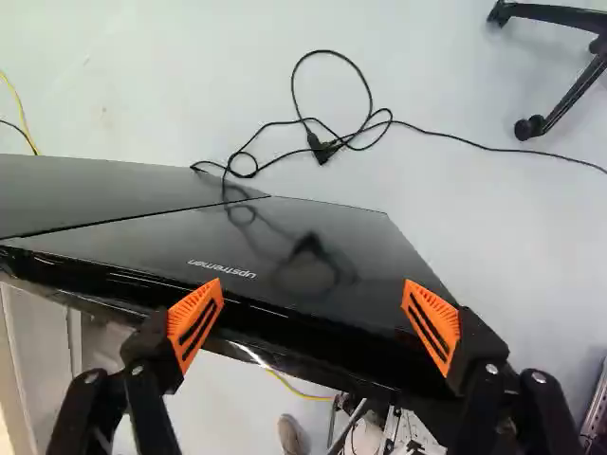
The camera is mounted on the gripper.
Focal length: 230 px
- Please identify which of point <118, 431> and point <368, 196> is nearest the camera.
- That would be point <368, 196>.
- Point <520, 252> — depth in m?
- Maybe 0.83 metres.
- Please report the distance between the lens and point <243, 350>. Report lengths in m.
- It's about 0.18 metres away.
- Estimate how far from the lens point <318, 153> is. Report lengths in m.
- Looks like 0.88 metres.
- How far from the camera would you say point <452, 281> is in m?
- Estimated at 0.90 metres.
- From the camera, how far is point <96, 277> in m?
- It's about 0.21 metres away.
